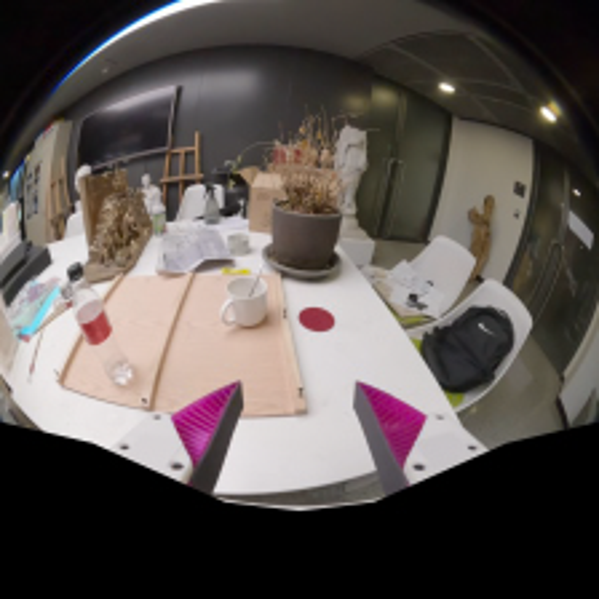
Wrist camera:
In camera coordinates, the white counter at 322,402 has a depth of 15.2 inches.
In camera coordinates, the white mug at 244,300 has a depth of 18.2 inches.
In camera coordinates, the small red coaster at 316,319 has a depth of 22.6 inches.
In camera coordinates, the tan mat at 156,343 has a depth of 17.0 inches.
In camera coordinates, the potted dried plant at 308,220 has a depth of 24.5 inches.
